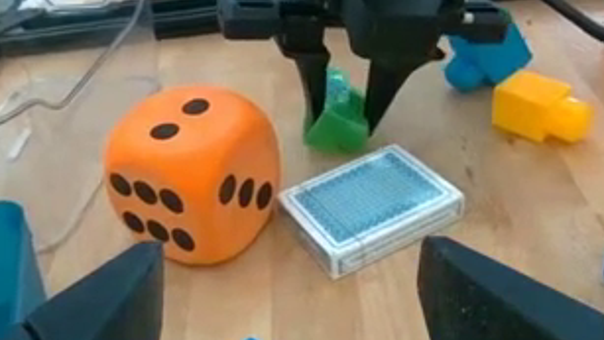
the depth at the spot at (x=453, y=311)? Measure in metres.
0.096 metres
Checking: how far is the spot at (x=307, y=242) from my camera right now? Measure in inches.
14.8 inches
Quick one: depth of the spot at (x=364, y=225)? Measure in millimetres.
371 millimetres
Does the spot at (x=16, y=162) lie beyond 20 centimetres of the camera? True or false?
True
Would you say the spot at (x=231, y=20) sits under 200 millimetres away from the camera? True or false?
False
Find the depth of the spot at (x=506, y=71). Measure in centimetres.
48.8 centimetres
